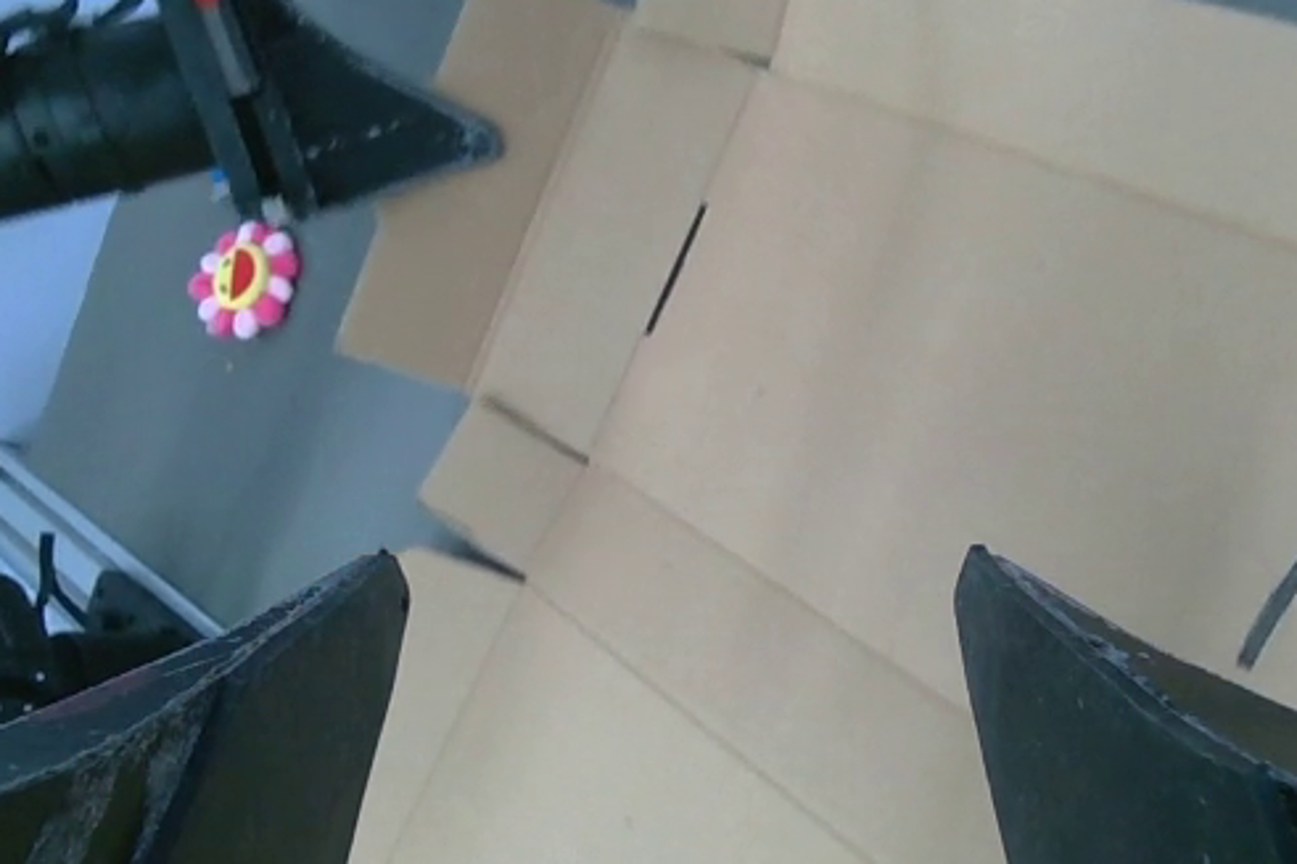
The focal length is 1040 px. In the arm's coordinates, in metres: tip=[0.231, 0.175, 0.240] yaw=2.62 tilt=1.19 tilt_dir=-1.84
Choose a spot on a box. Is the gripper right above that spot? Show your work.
Box: at (878, 252)
Going straight down, the gripper lands at: (1056, 639)
Offset right in the image ~ -0.054 m
Offset up in the image ~ 0.146 m
Image right, in the arm's axes = (cos(yaw), sin(yaw)) = (cos(2.62), sin(2.62)) = (-0.867, 0.498)
Image up, in the arm's axes = (-sin(yaw), cos(yaw)) = (-0.498, -0.867)
Move = offset right * image right + offset up * image up = -0.054 * (-0.867, 0.498) + 0.146 * (-0.498, -0.867) = (-0.026, -0.153) m
New position = tip + move = (0.231, 0.175) + (-0.026, -0.153) = (0.205, 0.022) m
Length of the move = sqrt((-0.026)**2 + (-0.153)**2) = 0.155 m
Lined up (within 0.02 m)? 0.155 >= 0.02, so no
